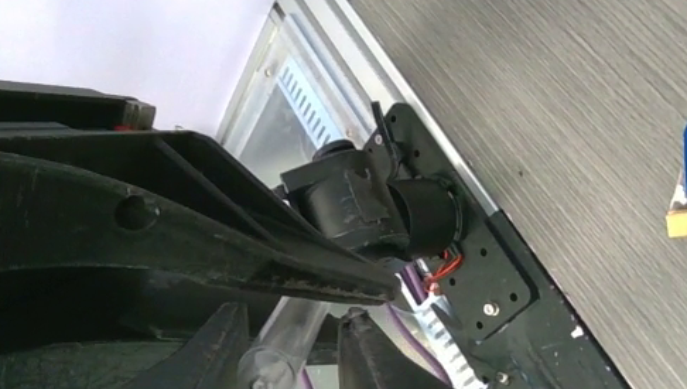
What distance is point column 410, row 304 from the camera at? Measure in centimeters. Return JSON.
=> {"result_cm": 54}
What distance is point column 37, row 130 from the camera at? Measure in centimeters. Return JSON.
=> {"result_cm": 13}
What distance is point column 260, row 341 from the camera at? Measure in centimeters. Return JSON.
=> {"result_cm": 14}
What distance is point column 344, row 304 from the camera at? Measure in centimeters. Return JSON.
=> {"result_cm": 16}
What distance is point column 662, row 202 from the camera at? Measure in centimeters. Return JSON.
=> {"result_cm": 37}
